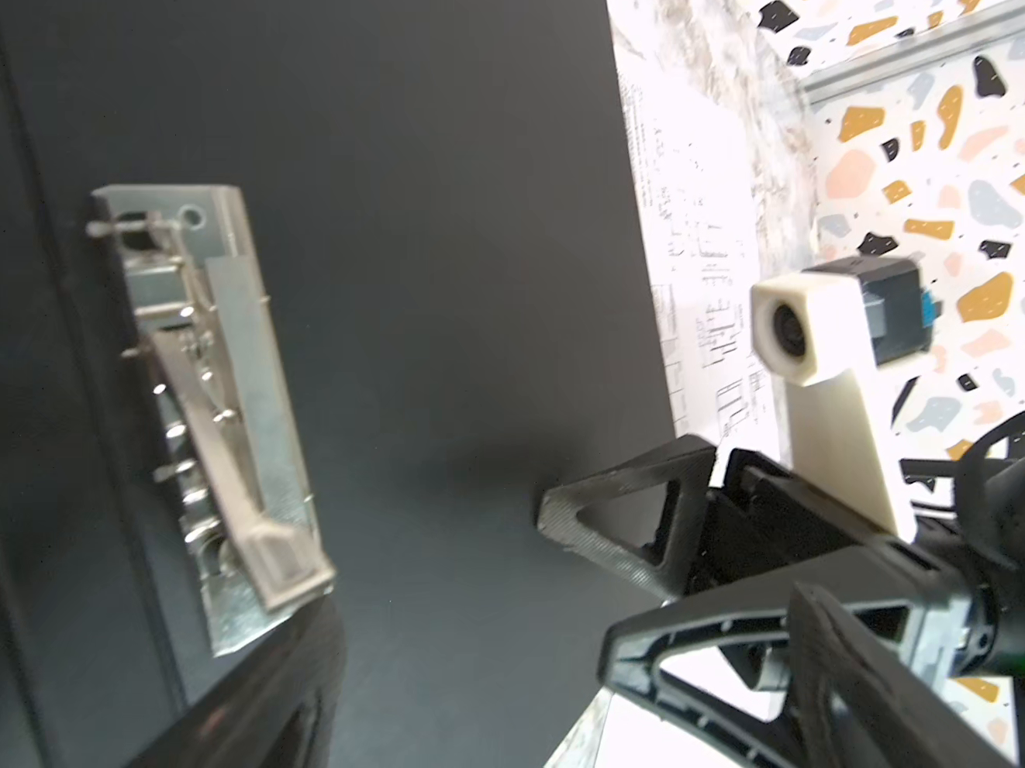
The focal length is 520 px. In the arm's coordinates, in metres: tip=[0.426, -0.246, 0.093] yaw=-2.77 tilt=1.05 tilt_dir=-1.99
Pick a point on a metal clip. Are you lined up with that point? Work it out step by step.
Metal clip: at (177, 233)
Spot straight below the gripper: (336, 565)
Error right in the picture ≈ -0.046 m
Error up in the picture ≈ 0.074 m
Picture right, in the arm's axes = (cos(yaw), sin(yaw)) = (cos(-2.77), sin(-2.77)) = (-0.932, -0.363)
Picture up, in the arm's axes = (-sin(yaw), cos(yaw)) = (0.363, -0.932)
Move = error right × picture right + error up × picture up = -0.046 × (-0.932, -0.363) + 0.074 × (0.363, -0.932) = (0.070, -0.052) m
Target = tip + move = (0.426, -0.246) + (0.070, -0.052) = (0.496, -0.298) m
Length of the move = √(0.070² + (-0.052)²) = 0.087 m
Lined up (within 0.02 m)? 0.087 ≥ 0.02, so no
